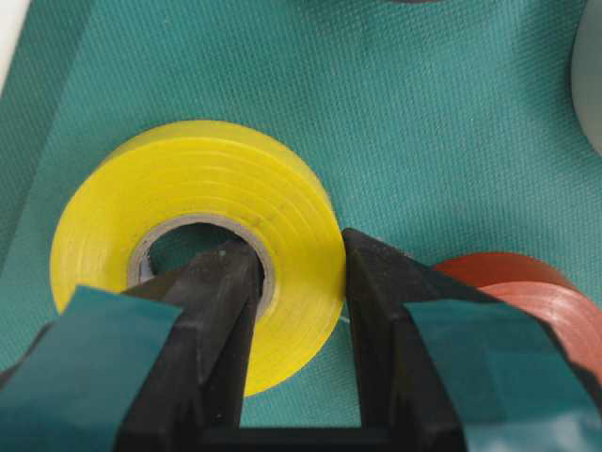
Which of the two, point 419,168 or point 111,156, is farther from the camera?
point 419,168

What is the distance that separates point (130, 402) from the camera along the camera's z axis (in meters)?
0.07

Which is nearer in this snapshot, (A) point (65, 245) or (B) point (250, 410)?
(A) point (65, 245)

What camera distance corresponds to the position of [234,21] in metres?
0.15

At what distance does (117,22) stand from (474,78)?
0.305 ft

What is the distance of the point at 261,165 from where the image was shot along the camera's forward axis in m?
0.13

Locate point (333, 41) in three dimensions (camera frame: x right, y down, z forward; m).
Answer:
(0.011, -0.046, 0.152)

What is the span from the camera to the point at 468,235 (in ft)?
0.58

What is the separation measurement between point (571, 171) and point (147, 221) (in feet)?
0.39

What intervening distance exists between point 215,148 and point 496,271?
8.7 centimetres

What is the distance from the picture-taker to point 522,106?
0.16 meters

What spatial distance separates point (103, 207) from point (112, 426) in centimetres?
7.6

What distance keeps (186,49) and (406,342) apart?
0.312 ft

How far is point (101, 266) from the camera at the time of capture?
0.14 metres

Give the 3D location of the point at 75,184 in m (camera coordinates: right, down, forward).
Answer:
(-0.058, -0.010, 0.160)

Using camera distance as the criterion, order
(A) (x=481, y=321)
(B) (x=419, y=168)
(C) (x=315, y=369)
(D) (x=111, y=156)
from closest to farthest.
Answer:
(A) (x=481, y=321)
(D) (x=111, y=156)
(B) (x=419, y=168)
(C) (x=315, y=369)

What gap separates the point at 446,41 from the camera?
0.15m

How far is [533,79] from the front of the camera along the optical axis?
0.16 meters

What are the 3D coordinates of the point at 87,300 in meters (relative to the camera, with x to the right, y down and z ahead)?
(-0.030, 0.012, 0.088)

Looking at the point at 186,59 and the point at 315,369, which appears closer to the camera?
the point at 186,59

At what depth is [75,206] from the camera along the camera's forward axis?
13.6 cm

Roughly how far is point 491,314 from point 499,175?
0.08 meters

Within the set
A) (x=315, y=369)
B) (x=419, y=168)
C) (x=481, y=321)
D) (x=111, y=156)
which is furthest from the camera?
(x=315, y=369)
